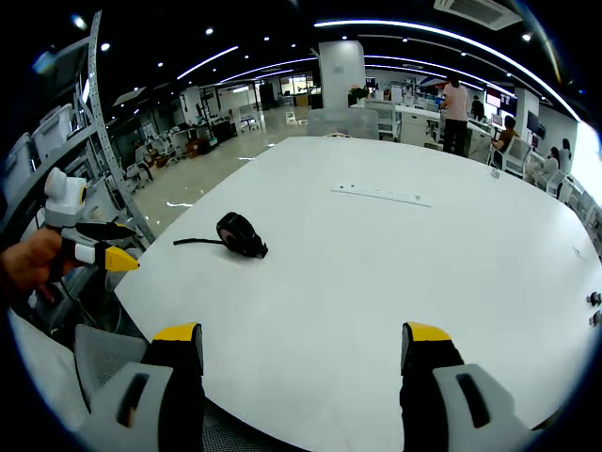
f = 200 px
- Find out if the spot at pixel (293, 105) is farther than 30 ft from the camera
Yes or no?
= No.
- So which is further, the spot at pixel (416, 134) or the spot at pixel (229, 195)?
= spot at pixel (416, 134)
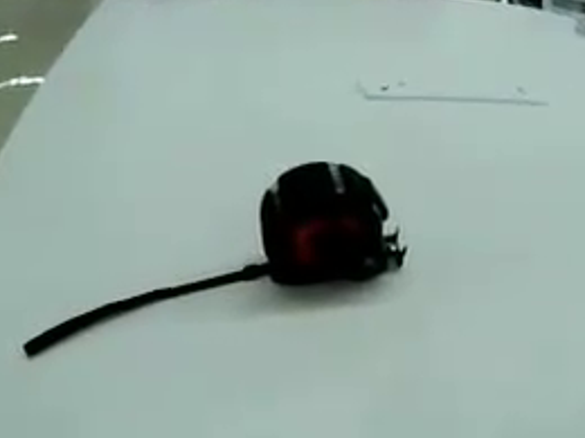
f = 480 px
- Find out if the spot at pixel (444, 214) is farther than 3 ft from the camera
Yes or no?
= No.
- So which is further, the spot at pixel (142, 88) or the spot at pixel (221, 28)?
= spot at pixel (221, 28)
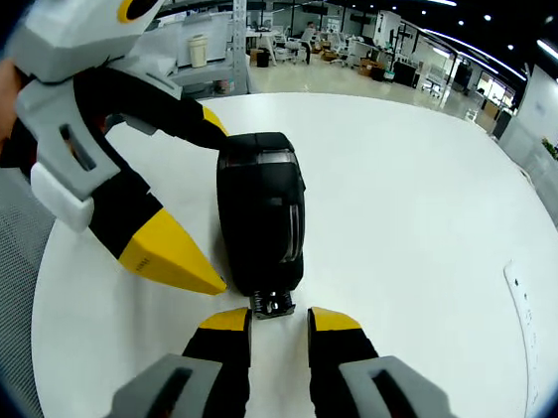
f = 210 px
- Find out if the spot at pixel (391, 282) is farther than 0.34 ft from the camera
Yes or no?
= Yes.
- So which is further, the spot at pixel (226, 70) or the spot at pixel (161, 242)?
= spot at pixel (226, 70)
